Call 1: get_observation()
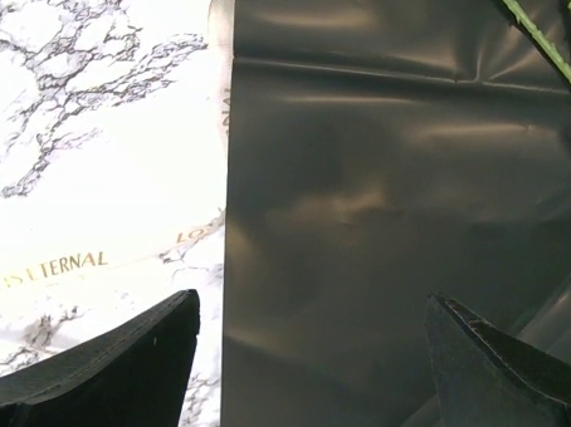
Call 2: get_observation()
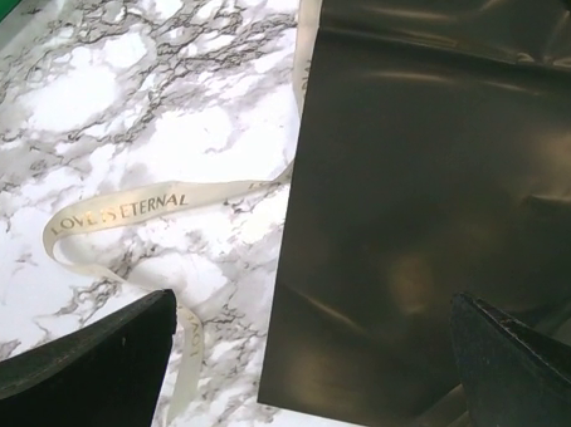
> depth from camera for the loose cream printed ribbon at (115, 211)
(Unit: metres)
~0.376 m
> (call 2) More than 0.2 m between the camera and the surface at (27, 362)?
no
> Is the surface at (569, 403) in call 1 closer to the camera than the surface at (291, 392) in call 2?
yes
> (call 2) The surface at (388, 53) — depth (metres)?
~0.321 m
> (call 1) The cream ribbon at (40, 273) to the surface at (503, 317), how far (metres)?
~0.302 m
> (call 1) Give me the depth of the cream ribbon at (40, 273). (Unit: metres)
~0.327 m
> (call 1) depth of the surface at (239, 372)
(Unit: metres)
~0.331 m
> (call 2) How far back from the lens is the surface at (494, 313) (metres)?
~0.117 m
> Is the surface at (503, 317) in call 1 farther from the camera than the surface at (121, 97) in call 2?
no
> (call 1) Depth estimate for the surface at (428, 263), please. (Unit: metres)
~0.308 m
